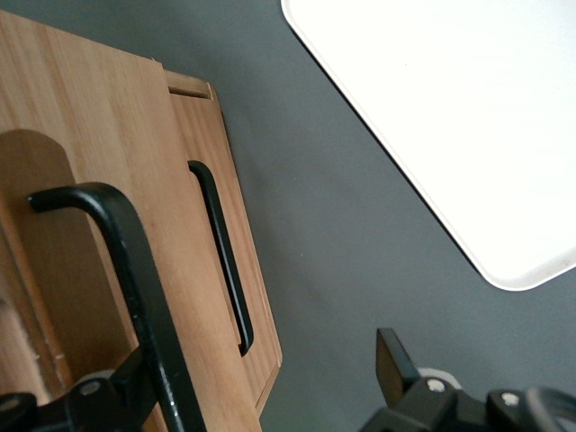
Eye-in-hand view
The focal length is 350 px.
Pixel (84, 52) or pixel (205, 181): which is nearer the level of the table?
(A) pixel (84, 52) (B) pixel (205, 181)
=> B
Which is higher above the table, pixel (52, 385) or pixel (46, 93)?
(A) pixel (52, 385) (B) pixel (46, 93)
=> A
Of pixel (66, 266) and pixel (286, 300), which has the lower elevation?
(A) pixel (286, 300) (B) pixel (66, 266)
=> A
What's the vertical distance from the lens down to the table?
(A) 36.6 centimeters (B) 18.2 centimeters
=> A
